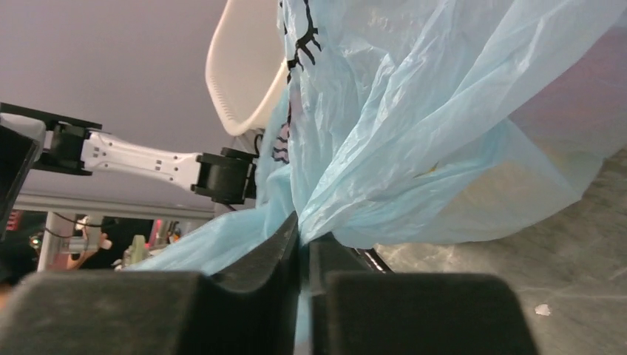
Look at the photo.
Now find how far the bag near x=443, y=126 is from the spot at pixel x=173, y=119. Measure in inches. 29.2 inches
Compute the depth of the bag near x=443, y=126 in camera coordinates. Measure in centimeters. 11.0 centimeters
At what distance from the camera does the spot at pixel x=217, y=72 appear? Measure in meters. 0.600 meters
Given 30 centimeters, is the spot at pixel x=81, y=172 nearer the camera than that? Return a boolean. false
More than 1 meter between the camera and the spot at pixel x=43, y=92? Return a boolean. false
